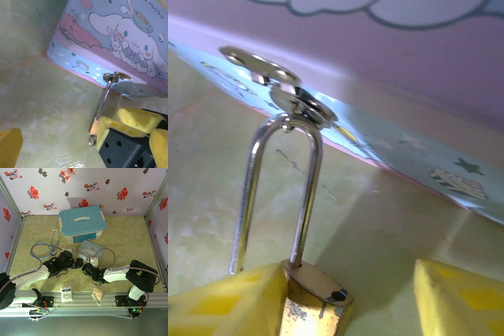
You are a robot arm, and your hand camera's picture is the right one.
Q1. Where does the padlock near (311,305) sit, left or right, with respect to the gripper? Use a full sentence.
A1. Relative to my fingers, the padlock near (311,305) is on my left.

